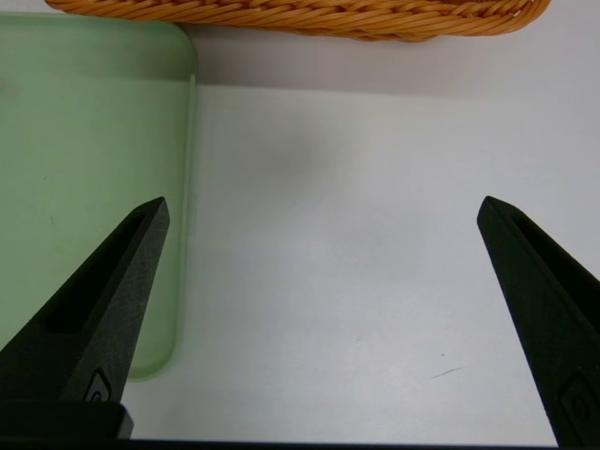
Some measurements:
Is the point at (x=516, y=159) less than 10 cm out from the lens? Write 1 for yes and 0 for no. 0
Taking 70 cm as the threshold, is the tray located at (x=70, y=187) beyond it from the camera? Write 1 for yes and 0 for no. 0
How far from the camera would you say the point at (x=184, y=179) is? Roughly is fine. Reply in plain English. Depth: 30 cm.
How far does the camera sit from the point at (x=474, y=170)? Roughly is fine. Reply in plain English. I'd estimate 30 cm.
